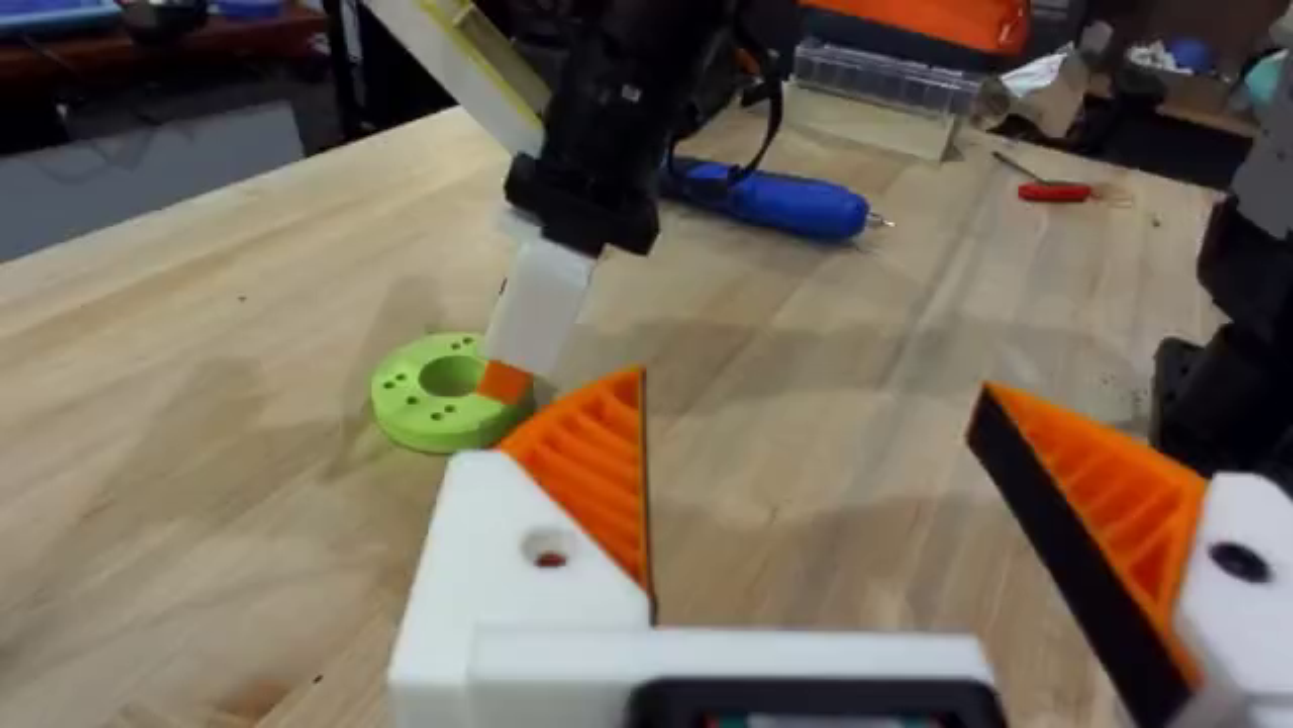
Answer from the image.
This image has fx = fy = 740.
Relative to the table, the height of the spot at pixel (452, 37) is 20.8 centimeters.
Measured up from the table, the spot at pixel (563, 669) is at 21.1 centimeters.
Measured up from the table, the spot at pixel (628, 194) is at 15.2 centimeters.
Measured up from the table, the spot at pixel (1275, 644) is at 20.4 centimeters.
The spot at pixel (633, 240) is 14.1 centimeters above the table.
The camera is 28.6 centimeters above the table.
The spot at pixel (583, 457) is 19.2 centimeters above the table.
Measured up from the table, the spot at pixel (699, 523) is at 0.0 centimeters.
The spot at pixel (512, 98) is 18.7 centimeters above the table.
